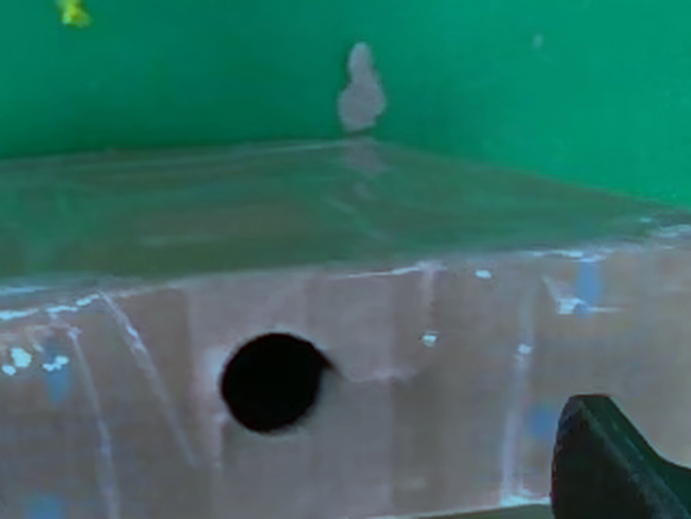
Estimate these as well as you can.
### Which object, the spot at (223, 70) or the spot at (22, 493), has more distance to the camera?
the spot at (223, 70)

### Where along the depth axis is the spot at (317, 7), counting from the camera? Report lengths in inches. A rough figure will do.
approx. 15 in

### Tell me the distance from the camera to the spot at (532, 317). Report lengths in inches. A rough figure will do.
approx. 7 in

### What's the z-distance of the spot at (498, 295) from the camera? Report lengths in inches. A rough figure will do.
approx. 7 in

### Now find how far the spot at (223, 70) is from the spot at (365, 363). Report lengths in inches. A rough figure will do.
approx. 10 in

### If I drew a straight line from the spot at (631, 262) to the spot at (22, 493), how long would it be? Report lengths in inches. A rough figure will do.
approx. 4 in

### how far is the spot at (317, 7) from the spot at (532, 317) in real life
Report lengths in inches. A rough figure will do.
approx. 10 in

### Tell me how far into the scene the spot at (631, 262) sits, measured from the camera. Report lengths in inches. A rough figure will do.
approx. 7 in

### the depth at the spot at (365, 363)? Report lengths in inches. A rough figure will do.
approx. 6 in

